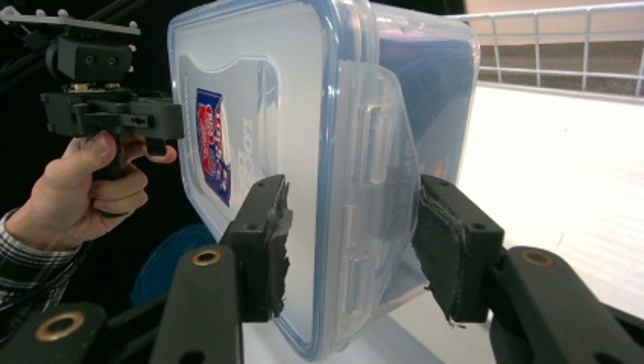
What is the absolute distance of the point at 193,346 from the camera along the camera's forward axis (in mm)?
45

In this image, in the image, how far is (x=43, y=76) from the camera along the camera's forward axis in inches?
34.19

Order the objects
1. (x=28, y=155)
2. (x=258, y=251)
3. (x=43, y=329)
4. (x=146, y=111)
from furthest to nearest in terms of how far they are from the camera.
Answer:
(x=28, y=155), (x=146, y=111), (x=258, y=251), (x=43, y=329)

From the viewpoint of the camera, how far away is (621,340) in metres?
0.050

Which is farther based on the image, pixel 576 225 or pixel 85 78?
pixel 576 225

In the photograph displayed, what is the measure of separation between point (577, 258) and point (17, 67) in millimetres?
1206

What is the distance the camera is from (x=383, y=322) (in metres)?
0.363

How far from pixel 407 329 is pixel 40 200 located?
13.96 inches

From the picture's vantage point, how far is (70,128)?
25.3 cm

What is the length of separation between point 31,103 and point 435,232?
1151 mm

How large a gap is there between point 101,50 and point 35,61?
850 millimetres

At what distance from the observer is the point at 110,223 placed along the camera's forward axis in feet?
0.993

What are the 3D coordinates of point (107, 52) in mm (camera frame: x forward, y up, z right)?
(269, 107, -176)

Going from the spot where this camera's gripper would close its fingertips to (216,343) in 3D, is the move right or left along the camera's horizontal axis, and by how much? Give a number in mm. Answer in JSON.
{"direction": "left", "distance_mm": 24}

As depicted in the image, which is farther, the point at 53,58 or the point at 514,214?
the point at 514,214

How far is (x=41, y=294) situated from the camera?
33.2 centimetres

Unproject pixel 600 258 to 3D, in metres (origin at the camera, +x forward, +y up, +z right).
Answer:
(0.302, -0.071, 0.258)

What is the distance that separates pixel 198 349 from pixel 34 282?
1.261 feet

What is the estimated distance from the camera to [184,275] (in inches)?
2.40

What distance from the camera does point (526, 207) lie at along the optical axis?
366 mm

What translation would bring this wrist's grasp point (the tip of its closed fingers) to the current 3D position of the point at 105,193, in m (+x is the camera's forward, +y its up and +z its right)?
(0.163, -0.003, -0.190)

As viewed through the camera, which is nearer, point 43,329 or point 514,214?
point 43,329

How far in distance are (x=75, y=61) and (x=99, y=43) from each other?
0.028 meters

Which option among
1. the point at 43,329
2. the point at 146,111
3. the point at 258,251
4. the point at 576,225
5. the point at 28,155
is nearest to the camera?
the point at 43,329

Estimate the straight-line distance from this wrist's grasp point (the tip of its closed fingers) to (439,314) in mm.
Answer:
277

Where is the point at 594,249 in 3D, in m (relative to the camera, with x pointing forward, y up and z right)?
(0.309, -0.064, 0.258)

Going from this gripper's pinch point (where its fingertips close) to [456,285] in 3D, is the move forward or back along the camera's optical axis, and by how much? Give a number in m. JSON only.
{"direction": "back", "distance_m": 0.035}
